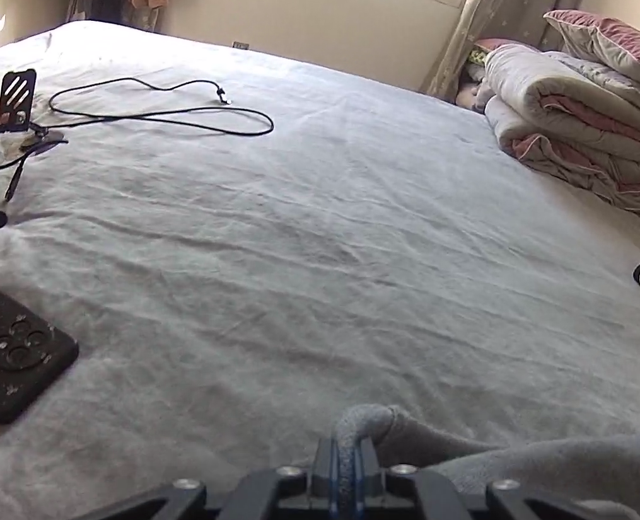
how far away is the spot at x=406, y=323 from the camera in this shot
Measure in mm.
381 mm
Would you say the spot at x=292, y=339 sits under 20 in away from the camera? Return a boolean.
true
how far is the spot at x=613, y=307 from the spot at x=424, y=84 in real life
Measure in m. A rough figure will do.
2.18 m
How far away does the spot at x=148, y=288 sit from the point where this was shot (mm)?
338 mm
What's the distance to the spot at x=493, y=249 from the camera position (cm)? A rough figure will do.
57 cm
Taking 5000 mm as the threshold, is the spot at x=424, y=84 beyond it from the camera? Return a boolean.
false
